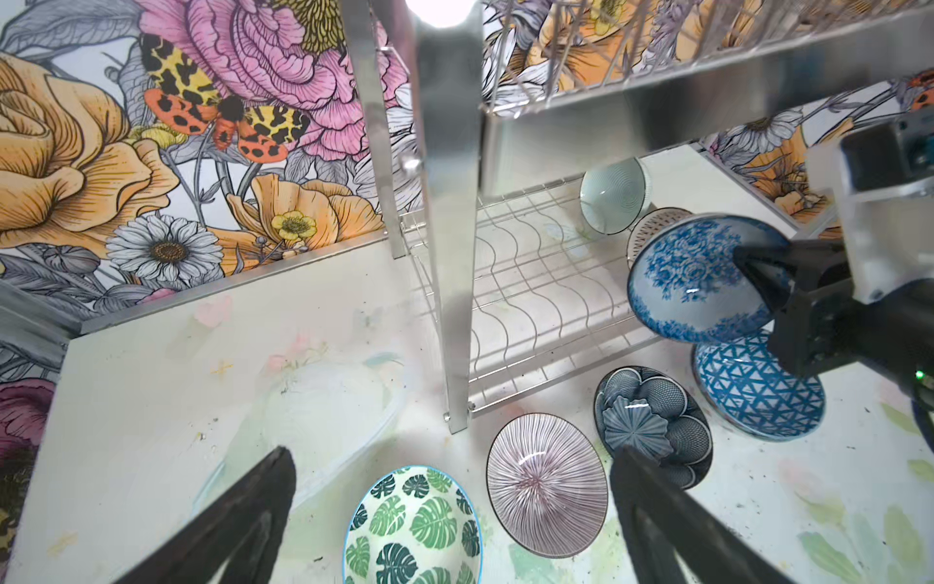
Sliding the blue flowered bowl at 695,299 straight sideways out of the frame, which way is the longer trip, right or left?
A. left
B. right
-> A.
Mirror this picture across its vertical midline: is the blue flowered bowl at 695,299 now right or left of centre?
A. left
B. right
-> A.
